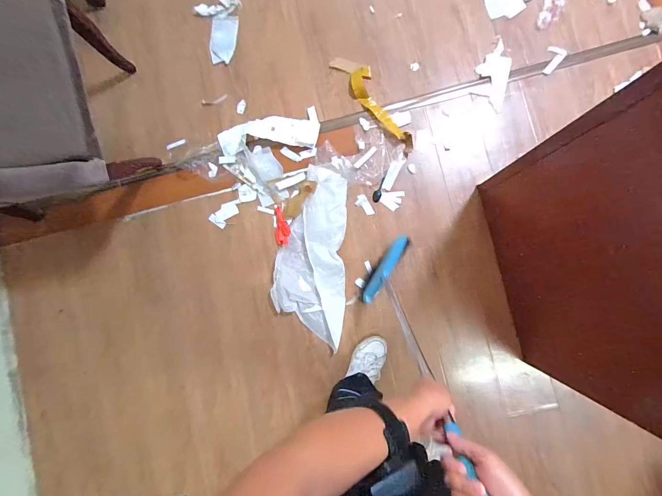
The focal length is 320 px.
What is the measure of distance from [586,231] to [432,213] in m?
0.437

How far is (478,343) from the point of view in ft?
3.545

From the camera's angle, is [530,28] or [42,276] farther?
[530,28]

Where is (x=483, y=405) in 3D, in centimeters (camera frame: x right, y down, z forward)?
(48.2, 49.9, 102.7)

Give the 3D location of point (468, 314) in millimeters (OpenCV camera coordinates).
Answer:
(460, 224, 1089)

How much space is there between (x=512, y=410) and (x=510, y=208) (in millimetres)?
641

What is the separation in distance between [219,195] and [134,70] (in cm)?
53.4

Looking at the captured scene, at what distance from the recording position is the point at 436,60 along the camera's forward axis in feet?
3.742

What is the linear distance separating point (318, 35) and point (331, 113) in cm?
30.2

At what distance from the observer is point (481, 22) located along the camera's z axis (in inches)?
44.97

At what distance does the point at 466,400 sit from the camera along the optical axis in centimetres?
103.0

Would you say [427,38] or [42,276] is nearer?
[42,276]

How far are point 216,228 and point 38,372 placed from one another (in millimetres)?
680

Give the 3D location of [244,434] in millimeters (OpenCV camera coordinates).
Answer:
(-276, 592, 1031)

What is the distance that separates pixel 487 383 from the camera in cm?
105.1

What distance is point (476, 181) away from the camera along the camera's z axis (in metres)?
1.104

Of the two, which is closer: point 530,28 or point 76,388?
point 76,388

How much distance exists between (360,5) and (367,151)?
555mm

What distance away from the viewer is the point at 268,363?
1066 millimetres

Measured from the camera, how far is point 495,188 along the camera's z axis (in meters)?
1.004

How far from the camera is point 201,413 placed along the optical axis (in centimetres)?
106.9
